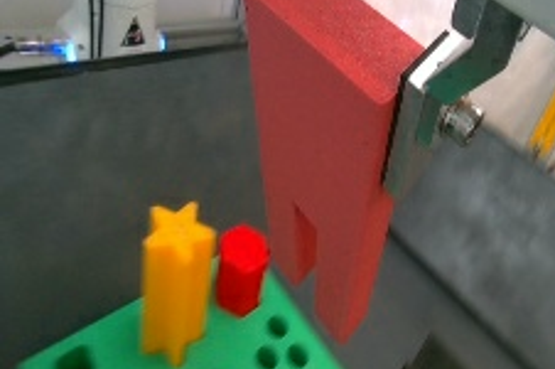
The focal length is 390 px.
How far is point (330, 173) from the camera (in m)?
0.141
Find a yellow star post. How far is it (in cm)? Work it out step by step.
Location: (180, 249)
Edges: (143, 284), (209, 284)
Size in pixels = 209 − 143 = 66 px
True size ≈ 5.4 cm
Distance from the camera = focal length × true size / size in pixels = 390 × 5.4 / 66 = 31.9 cm
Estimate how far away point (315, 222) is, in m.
0.170
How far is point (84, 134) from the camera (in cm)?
37.8
